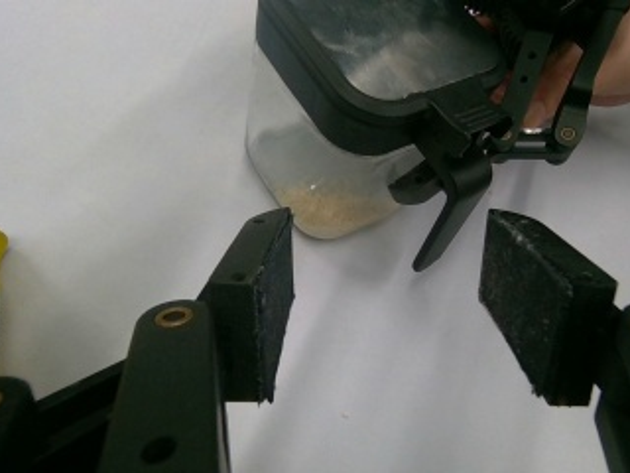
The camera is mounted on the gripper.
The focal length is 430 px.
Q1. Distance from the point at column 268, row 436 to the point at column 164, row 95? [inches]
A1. Estimated: 6.7 in.

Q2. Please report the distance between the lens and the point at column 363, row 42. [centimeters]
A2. It's roughly 14.6 cm from the lens.

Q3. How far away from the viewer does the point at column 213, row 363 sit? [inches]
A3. 2.4 in, roughly.

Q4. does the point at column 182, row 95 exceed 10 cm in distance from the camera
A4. yes

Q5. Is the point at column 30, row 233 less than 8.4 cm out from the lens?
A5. no

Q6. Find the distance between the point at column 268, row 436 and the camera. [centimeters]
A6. Maybe 15.8 cm.

